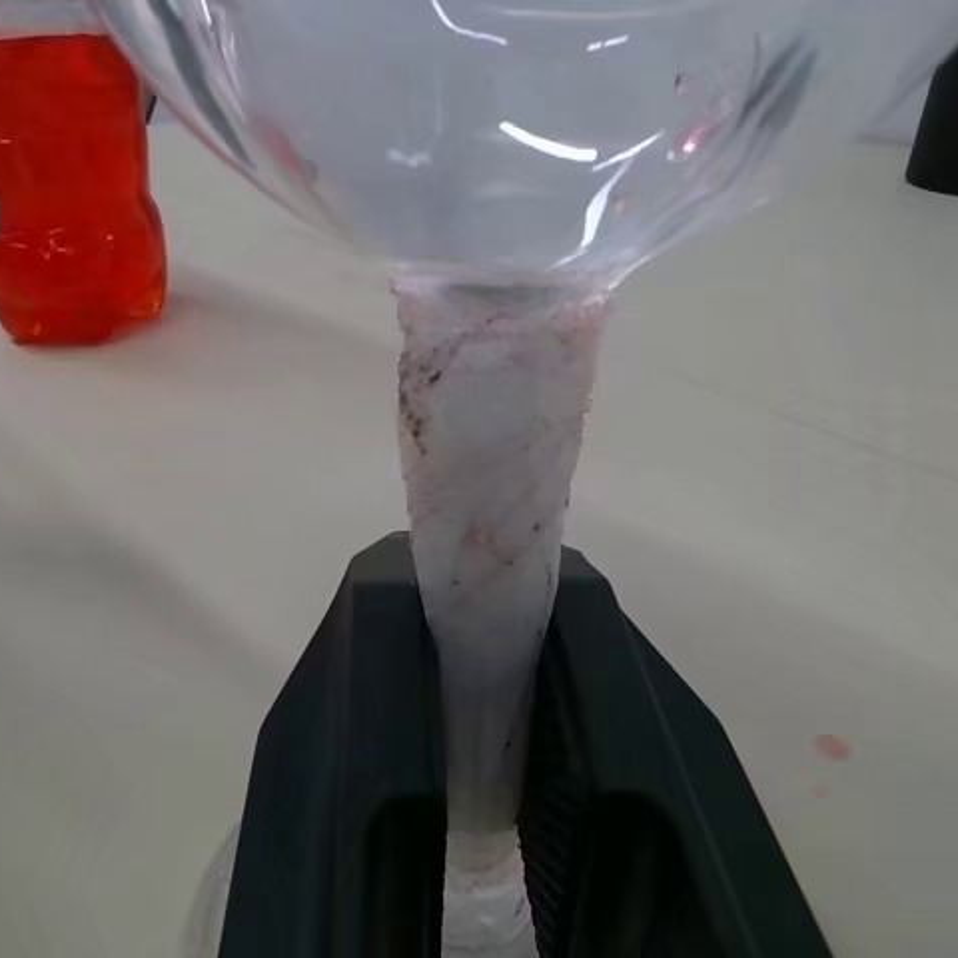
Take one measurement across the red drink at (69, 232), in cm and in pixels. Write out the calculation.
True span ≈ 9.6 cm
Edge pixels: (15, 39), (99, 339)
Span in pixels = √((99 - 15)² + (339 - 39)²) = 312 px
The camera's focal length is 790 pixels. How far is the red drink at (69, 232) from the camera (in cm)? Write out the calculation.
Depth = focal length · true span / span in pixels = 790 · 9.6 / 312 = 24.3 cm
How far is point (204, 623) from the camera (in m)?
0.161
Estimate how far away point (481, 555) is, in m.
0.063
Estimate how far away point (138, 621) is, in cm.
16.3
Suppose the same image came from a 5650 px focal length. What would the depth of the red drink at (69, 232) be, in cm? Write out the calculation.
Depth = focal length · true span / span in pixels = 5650 · 9.6 / 312 = 173.8 cm
